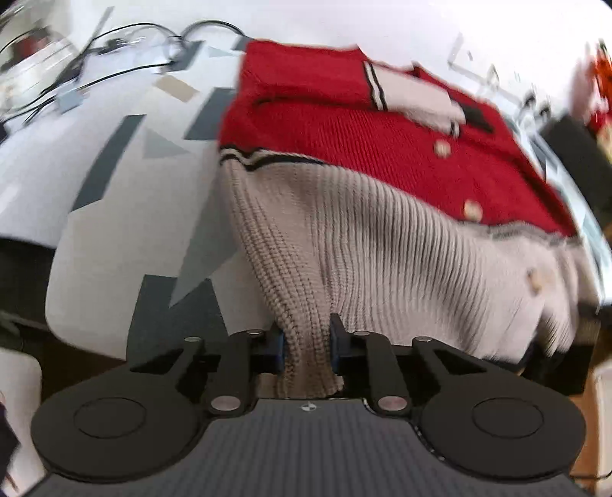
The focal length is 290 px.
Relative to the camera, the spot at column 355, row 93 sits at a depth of 13.7 in.
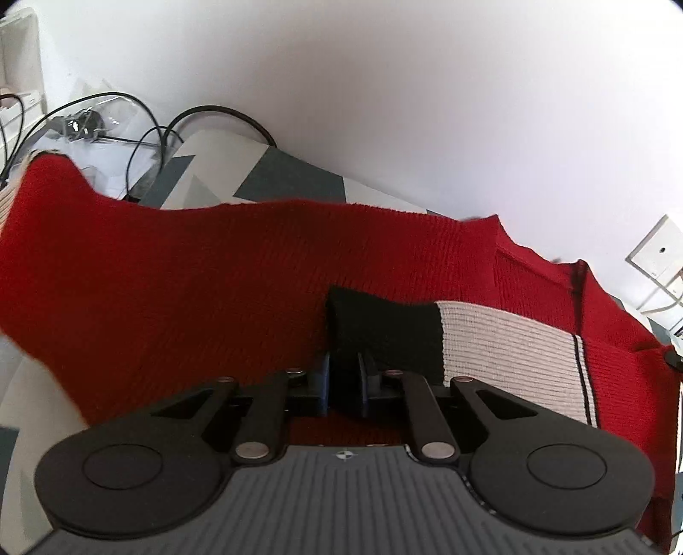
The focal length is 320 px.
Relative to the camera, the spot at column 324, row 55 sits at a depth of 10.1 in.
